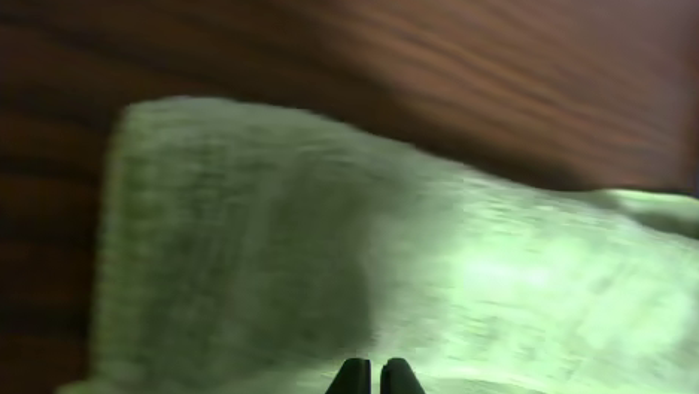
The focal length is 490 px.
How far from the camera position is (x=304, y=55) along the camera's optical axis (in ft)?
0.36

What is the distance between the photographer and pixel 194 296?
0.290ft

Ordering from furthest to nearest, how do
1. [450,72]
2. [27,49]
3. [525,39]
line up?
[525,39] → [450,72] → [27,49]

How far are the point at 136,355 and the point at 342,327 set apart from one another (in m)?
0.04

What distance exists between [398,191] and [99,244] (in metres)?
0.06

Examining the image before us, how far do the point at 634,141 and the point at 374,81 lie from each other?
15.6 cm

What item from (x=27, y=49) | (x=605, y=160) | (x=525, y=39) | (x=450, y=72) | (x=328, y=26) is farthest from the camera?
(x=605, y=160)

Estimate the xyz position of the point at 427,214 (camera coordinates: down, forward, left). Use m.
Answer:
(0.004, 0.113, -0.018)

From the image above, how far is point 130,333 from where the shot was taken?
0.09 meters

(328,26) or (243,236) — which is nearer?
(243,236)

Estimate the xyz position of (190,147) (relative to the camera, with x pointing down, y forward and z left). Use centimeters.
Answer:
(-0.9, 8.6, 2.8)

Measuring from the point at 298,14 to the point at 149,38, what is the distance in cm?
3.3

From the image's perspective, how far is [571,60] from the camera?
17.9 centimetres

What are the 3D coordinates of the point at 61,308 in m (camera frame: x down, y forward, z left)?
(0.019, 0.084, 0.049)

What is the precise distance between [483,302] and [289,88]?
7.6cm

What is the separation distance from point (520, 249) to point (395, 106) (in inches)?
2.10

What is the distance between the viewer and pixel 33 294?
0.08 meters

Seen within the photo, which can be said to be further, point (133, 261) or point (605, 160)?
point (605, 160)

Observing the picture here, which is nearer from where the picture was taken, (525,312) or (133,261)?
(133,261)

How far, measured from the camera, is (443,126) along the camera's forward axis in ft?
0.46

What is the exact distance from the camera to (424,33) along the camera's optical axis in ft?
0.43

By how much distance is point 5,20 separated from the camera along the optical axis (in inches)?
3.05

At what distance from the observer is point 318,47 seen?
112 mm
